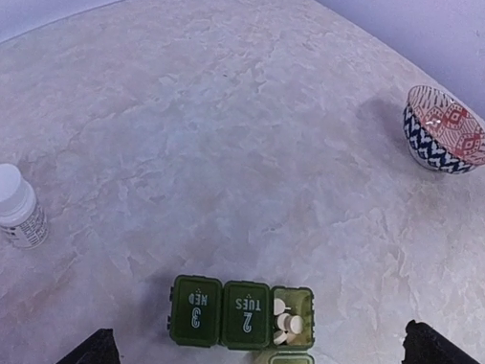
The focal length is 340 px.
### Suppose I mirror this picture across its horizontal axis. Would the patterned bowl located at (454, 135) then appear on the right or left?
right

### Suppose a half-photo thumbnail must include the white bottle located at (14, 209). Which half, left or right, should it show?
left

